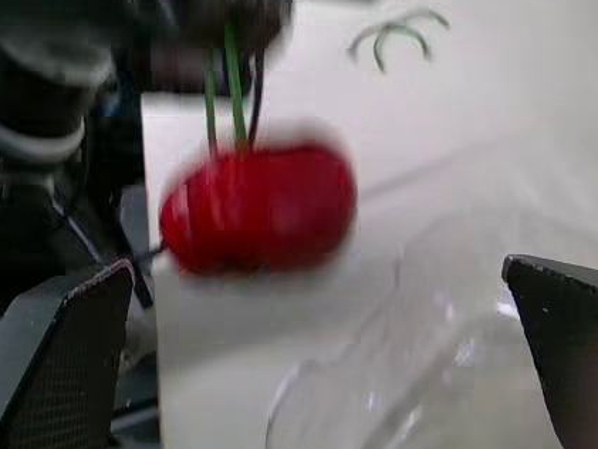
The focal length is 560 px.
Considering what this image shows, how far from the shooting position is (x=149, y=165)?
0.45 metres

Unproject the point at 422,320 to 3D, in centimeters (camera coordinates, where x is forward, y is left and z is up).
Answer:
(29.1, -6.4, -4.9)

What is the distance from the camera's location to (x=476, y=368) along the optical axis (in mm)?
268

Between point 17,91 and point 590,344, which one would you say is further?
point 17,91

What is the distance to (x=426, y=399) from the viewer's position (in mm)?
269

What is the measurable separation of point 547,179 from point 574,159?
18 millimetres

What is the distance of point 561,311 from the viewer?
0.09m

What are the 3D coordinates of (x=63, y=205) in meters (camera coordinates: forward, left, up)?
(0.336, 0.144, 0.012)

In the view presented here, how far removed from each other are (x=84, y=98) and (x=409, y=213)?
0.19 m

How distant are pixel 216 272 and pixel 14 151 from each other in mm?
216

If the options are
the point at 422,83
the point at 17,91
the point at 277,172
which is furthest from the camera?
the point at 422,83

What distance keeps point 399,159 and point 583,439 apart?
0.28 m

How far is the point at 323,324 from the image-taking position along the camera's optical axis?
1.027 ft

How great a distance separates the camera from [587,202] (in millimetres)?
288

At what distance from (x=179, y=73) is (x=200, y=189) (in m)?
0.04

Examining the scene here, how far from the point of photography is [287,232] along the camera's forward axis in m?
0.12

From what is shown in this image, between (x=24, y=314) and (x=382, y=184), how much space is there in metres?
0.29

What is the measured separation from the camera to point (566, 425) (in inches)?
3.32

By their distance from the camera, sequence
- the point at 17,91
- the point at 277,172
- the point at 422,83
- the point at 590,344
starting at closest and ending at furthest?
the point at 590,344, the point at 277,172, the point at 17,91, the point at 422,83

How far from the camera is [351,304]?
12.31 inches

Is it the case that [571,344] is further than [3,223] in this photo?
No

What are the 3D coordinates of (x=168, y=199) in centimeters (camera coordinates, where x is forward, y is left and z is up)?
(12.2, 2.9, 0.5)
